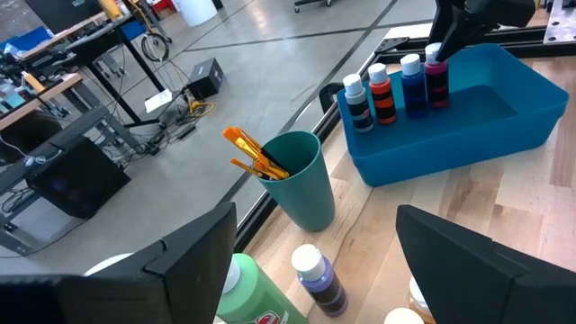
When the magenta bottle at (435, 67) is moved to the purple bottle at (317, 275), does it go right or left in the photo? left
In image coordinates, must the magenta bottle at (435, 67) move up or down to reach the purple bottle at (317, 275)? down
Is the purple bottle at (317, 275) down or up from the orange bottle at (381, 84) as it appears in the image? down
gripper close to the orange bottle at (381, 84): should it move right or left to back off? left
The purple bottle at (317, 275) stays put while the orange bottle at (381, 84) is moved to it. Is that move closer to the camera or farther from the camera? closer
